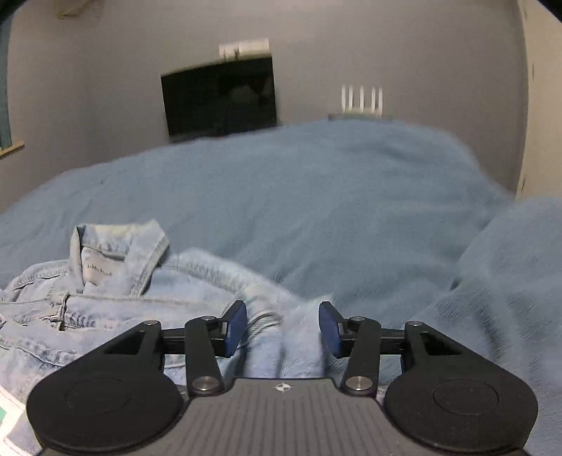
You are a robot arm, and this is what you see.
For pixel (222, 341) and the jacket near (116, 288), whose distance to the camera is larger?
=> The jacket near (116, 288).
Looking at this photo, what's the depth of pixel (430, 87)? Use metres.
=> 1.248 m.
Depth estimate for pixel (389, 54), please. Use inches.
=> 46.9 in.
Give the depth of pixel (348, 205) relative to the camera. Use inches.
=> 14.4 in.
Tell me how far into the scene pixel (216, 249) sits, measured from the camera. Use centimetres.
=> 27.8 cm.
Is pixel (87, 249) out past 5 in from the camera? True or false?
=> True.
